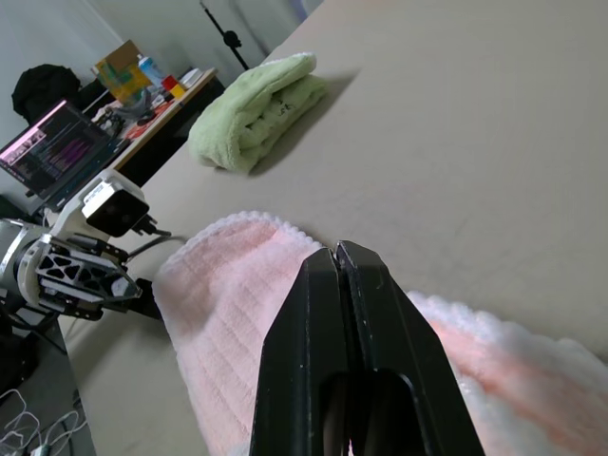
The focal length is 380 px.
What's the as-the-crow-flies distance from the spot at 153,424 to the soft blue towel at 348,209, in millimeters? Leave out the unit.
not found
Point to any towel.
228,314
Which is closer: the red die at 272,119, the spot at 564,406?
red die not found
